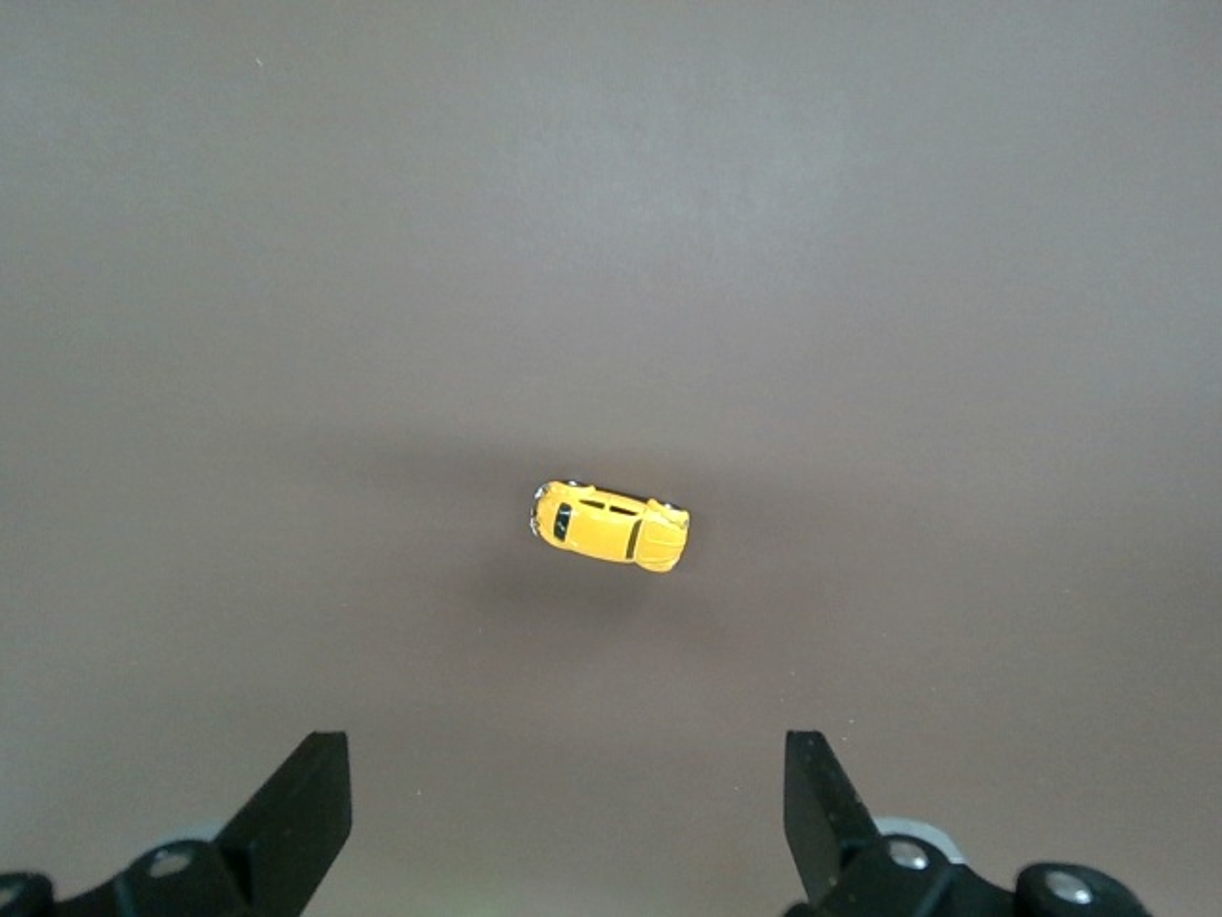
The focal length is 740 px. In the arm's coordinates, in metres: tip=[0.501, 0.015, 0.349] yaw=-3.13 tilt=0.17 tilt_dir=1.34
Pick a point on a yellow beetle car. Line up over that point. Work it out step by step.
Yellow beetle car: at (613, 526)
Where the gripper would land: (622, 424)
Error right in the picture ≈ -0.005 m
Error up in the picture ≈ -0.062 m
Picture right, in the arm's axes = (cos(yaw), sin(yaw)) = (cos(-3.13), sin(-3.13)) = (-1.000, -0.012)
Picture up, in the arm's axes = (-sin(yaw), cos(yaw)) = (0.012, -1.000)
Move = error right × picture right + error up × picture up = -0.005 × (-1.000, -0.012) + (-0.062) × (0.012, -1.000) = (0.004, 0.062) m
New position = tip + move = (0.501, 0.015) + (0.004, 0.062) = (0.505, 0.077) m
Length of the move = √(0.004² + 0.062²) = 0.062 m
Already lined up (within 0.02 m)? 0.062 ≥ 0.02, so no
